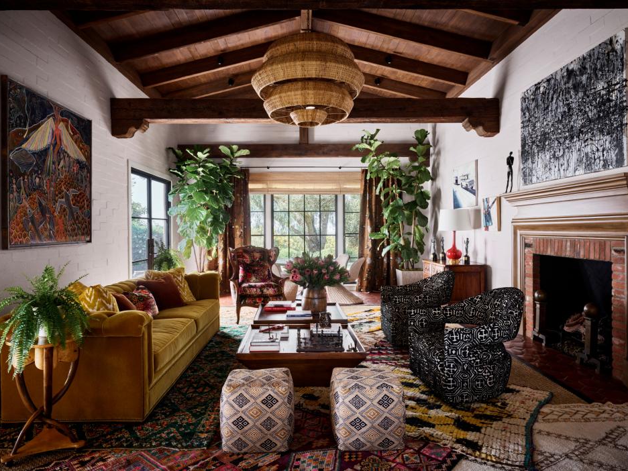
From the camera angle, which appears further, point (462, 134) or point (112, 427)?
point (462, 134)

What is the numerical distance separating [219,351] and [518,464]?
9.06 ft

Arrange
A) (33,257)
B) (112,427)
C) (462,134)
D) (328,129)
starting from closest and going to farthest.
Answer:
(112,427)
(33,257)
(462,134)
(328,129)

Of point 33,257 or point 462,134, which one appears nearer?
point 33,257

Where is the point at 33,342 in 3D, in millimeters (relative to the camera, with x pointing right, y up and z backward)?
(-1415, -539, -2095)

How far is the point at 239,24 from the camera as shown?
15.5 ft

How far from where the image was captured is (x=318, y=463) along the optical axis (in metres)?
2.09

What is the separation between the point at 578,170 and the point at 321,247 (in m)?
5.27

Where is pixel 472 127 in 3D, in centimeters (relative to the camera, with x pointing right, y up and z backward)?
(193, 131, -505)

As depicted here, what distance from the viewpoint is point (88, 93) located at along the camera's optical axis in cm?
427

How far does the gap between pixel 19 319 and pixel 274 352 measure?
1.50 metres

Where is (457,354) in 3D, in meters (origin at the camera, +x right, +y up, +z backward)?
(0.95, -0.79, -2.75)

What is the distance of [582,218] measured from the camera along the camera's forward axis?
3.46m

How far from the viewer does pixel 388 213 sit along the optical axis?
6.94m

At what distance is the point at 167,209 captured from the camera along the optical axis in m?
6.94

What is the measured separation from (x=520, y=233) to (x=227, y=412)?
364cm

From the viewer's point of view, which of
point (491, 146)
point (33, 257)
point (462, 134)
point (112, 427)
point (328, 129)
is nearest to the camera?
point (112, 427)

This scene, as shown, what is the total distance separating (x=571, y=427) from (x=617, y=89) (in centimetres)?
246

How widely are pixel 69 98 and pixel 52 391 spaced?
2755 mm

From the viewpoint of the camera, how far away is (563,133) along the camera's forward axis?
12.2ft

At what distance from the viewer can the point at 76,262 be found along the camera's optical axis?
3.96 metres

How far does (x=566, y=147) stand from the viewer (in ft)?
12.1

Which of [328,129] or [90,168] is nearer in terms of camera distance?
[90,168]
